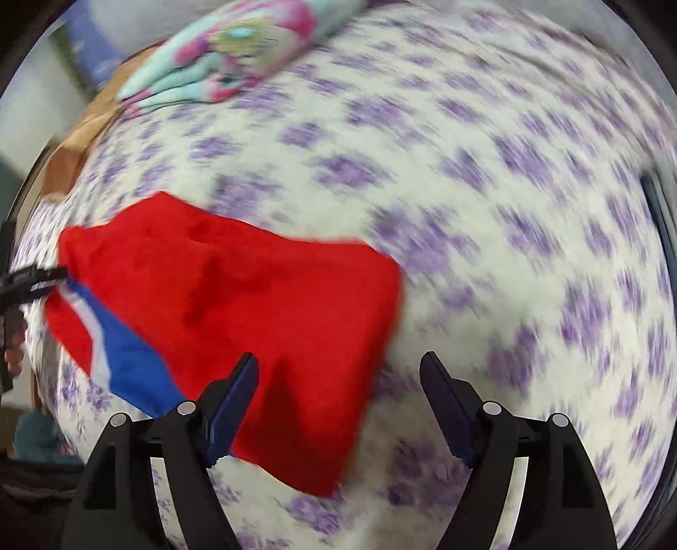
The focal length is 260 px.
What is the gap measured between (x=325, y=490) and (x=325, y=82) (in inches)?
16.70

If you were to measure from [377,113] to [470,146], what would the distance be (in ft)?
0.344

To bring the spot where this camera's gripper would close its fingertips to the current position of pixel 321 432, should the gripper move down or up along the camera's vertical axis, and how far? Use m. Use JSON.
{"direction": "down", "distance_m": 0.047}

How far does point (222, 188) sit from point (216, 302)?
12.6 cm

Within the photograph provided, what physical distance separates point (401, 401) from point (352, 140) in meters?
0.228

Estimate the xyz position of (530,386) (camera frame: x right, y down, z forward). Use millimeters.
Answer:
(133, 69, 136)

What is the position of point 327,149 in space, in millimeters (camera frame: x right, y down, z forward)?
(-12, -132, 223)

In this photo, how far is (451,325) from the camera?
0.521 ft

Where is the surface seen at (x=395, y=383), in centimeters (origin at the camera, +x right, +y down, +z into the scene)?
(3.5, 6.0, 15.4)

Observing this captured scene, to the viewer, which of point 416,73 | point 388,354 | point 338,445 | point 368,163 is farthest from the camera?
point 416,73

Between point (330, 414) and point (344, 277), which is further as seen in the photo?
point (344, 277)

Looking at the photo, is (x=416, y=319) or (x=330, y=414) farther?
(x=416, y=319)

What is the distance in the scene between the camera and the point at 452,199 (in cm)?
18.8

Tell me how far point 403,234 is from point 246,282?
116 mm

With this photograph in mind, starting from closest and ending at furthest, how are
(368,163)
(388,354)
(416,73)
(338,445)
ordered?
1. (338,445)
2. (388,354)
3. (368,163)
4. (416,73)

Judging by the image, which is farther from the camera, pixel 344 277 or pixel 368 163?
pixel 368 163

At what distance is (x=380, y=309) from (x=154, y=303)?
0.169 m

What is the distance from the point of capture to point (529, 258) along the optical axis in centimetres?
16.3

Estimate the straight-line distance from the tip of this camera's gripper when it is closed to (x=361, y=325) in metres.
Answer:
0.029

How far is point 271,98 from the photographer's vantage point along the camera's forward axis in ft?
0.857

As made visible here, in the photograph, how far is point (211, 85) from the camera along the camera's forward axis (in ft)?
0.830

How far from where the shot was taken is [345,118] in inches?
9.29

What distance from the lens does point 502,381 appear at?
14.2 centimetres

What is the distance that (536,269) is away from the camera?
15.9 centimetres

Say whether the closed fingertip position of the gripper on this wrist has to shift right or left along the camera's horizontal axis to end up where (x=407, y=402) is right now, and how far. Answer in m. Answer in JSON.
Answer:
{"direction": "right", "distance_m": 0.042}

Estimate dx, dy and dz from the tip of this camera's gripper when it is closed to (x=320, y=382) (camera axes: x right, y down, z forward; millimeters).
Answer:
(-12, 18, 13)

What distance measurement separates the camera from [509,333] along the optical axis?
150 mm
